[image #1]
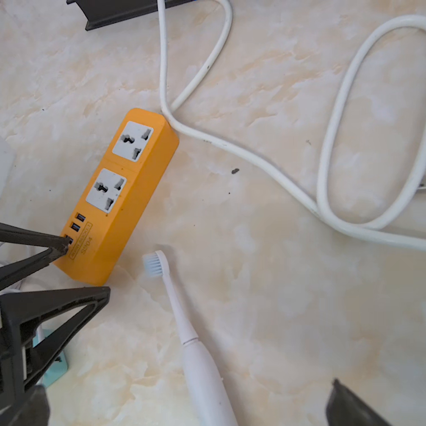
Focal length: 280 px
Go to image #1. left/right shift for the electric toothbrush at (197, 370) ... 6 mm right
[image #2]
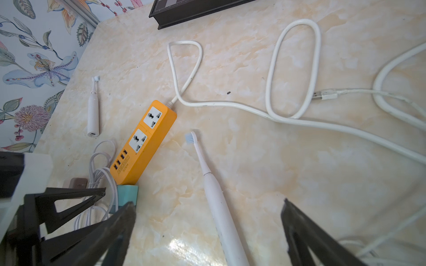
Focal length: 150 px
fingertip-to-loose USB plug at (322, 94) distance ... 208 mm
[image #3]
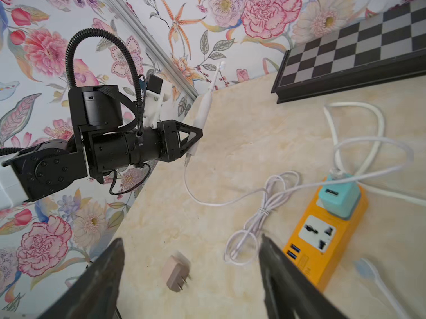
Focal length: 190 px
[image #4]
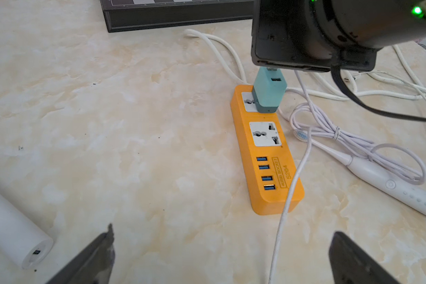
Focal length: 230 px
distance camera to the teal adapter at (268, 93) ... 276 mm
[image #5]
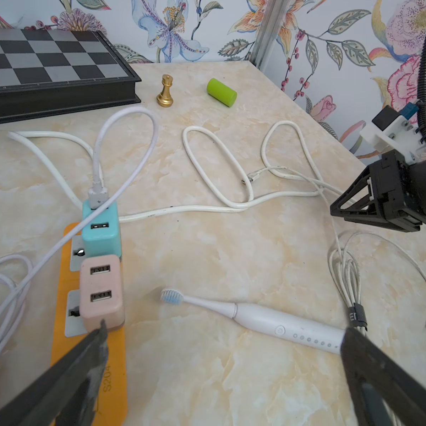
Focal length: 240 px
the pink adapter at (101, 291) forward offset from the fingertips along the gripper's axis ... 58 mm
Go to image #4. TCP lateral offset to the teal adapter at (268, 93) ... 54 mm right
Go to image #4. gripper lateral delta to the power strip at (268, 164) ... 49 mm right
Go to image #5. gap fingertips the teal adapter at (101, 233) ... 133 mm
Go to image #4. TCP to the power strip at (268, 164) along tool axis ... 139 mm
